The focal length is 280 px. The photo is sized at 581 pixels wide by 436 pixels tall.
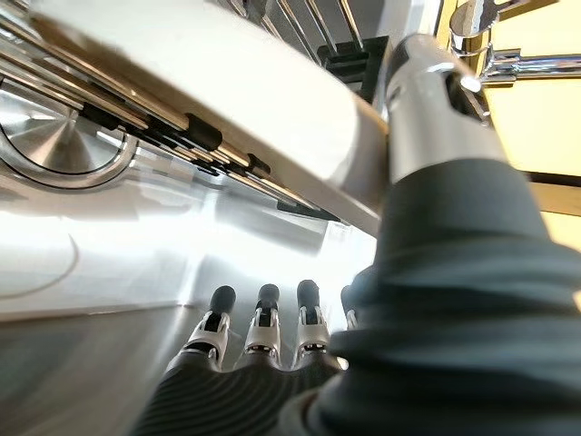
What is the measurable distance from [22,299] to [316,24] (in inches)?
14.34

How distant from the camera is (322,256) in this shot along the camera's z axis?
11.33 inches

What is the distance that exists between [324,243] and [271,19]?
20.7cm

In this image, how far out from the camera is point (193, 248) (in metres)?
0.379

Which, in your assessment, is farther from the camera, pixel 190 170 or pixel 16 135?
pixel 190 170

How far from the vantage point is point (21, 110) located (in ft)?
0.785

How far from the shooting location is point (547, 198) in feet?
1.001

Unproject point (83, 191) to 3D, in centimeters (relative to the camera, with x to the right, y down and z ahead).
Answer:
(-19.9, -3.0, 27.9)

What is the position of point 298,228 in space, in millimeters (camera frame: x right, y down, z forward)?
(16, 8, 303)

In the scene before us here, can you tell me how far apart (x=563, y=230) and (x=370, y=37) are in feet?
0.975

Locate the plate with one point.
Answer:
(227, 82)

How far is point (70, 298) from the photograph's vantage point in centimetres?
27.9

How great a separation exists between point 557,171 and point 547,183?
5.5cm

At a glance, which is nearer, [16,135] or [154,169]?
[16,135]

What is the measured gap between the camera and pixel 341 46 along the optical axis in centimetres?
29.6

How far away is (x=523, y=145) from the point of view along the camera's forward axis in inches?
13.35

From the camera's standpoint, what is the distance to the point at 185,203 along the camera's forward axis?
0.365 meters
